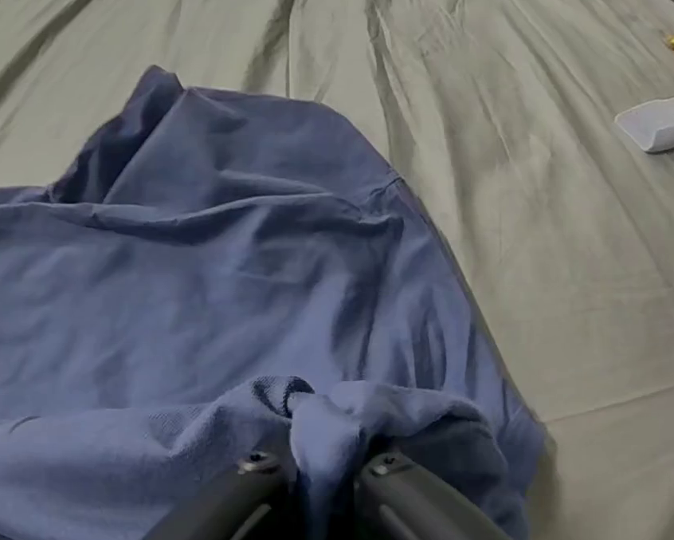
Given pixel column 563, row 199 and pixel column 56, row 49, the farther one from the lens is pixel column 56, row 49.
The segment joining pixel column 40, row 100 and pixel column 452, row 384 has a length of 39.6 cm.
Between pixel column 246, row 69 and pixel column 245, row 214, the object deeper in the scene is pixel column 246, row 69.
Pixel column 36, row 61 lies at roughly 36.5 cm from the camera.
The depth of pixel column 40, row 100 is 32.6 cm.
The distance separating pixel column 245, row 214 and pixel column 56, row 49 is roughly 34.6 cm.
